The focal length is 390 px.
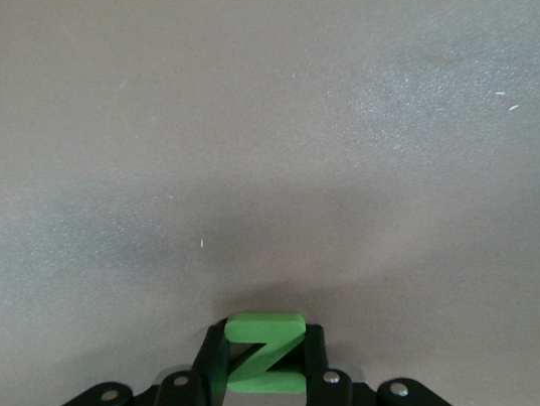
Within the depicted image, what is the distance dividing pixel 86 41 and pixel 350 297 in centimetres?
14.4

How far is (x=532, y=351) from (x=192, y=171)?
152 millimetres

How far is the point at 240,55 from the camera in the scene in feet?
0.492

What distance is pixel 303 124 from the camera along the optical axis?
150 mm

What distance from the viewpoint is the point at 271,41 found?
148 millimetres

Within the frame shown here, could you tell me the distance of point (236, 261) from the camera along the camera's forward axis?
0.511 feet

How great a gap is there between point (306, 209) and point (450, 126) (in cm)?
6.3

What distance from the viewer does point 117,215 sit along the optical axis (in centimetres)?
15.9

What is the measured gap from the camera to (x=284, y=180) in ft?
0.498

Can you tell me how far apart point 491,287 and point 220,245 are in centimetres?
10.8

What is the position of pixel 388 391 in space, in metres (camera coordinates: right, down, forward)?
(0.033, 0.052, 0.105)

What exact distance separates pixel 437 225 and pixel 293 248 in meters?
0.057

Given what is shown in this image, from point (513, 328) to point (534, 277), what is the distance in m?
0.022

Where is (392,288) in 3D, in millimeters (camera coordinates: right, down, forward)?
(48, 34, 151)

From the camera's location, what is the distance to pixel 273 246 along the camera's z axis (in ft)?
0.505

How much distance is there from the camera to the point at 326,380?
11.3cm

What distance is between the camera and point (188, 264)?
0.158 m

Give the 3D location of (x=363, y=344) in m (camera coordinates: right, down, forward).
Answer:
(0.038, 0.056, 0.154)
